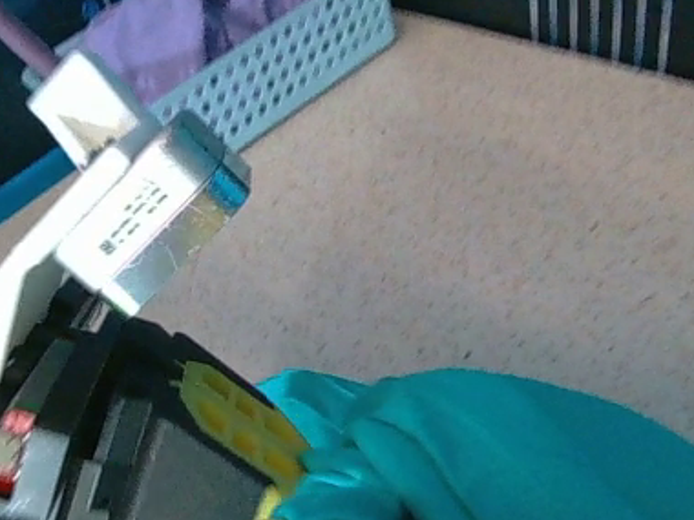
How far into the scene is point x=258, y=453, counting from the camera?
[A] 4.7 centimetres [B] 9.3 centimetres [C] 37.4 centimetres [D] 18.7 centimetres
D
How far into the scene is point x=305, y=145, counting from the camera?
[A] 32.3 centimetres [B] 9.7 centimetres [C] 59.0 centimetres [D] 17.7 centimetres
C
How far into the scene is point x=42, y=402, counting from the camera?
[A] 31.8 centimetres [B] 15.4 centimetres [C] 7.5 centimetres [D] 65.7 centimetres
B
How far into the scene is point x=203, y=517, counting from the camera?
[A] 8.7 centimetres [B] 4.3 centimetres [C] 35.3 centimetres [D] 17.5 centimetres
D
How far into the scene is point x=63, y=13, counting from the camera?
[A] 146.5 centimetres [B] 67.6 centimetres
B
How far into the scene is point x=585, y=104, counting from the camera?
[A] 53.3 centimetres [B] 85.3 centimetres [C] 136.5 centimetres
A
